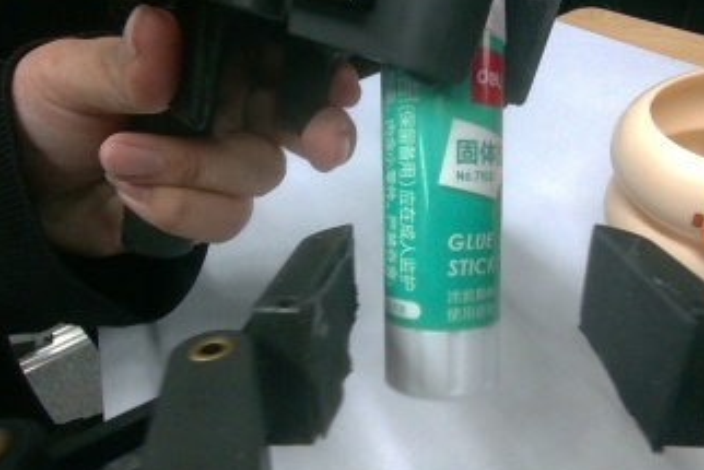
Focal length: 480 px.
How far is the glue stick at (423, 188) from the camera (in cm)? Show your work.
True size ≈ 2.6 cm
Edge pixels: (383, 188), (499, 188)
Apparent size = 499 - 383 = 116 px
Depth = focal length · true size / apparent size = 480 · 2.6 / 116 = 10.8 cm
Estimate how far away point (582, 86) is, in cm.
41.6
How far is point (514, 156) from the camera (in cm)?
35.5
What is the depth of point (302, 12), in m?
0.094
